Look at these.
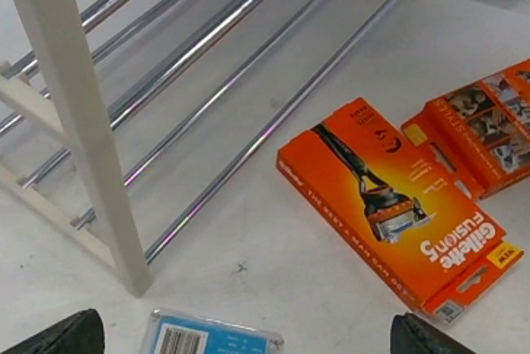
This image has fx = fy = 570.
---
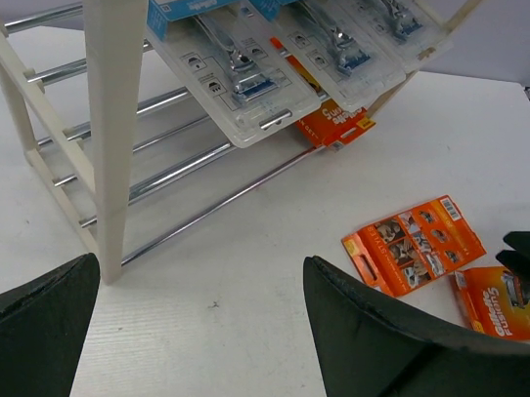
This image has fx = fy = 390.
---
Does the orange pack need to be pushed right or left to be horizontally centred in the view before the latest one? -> left
